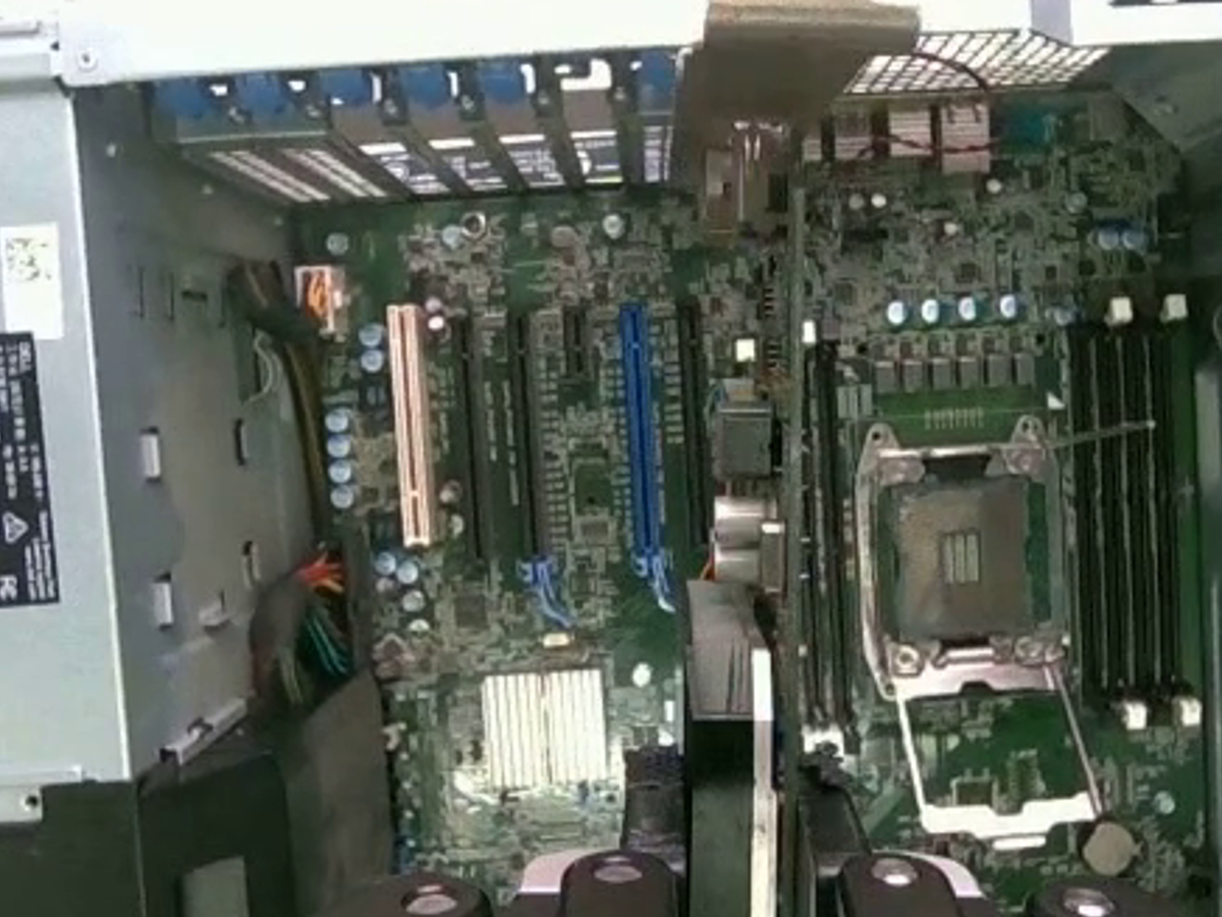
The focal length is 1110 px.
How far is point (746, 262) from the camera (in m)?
0.404
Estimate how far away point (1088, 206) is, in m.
0.406
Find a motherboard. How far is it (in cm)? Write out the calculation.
Position in the image: (559, 374)
Edges: (340, 544), (1191, 490)
Apparent size = sqrt((1191 - 340)^2 + (544 - 490)^2) = 853 px
True size ≈ 31.2 cm
Depth = focal length * true size / apparent size = 1110 * 31.2 / 853 = 40.6 cm
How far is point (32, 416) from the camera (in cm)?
25.6
